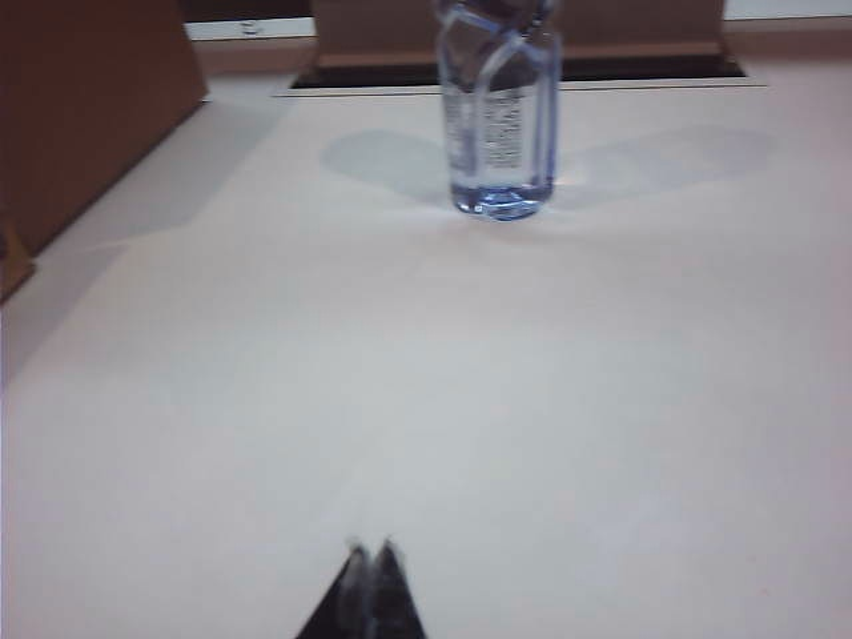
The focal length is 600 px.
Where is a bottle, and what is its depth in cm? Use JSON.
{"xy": [498, 45], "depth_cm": 28.6}
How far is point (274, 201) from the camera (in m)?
0.385
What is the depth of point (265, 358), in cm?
27.7
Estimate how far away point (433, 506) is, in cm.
21.3
